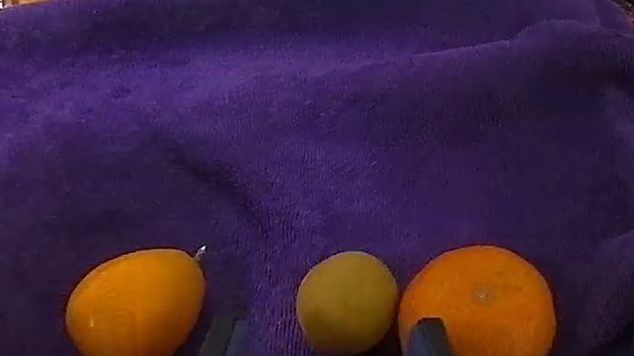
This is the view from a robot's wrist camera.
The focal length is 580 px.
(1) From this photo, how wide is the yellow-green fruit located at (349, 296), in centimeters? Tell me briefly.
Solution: The span of the yellow-green fruit located at (349, 296) from edge to edge is 2.7 centimeters.
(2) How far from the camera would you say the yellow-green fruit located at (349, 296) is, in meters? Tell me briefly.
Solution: The camera is separated from the yellow-green fruit located at (349, 296) by 0.143 meters.
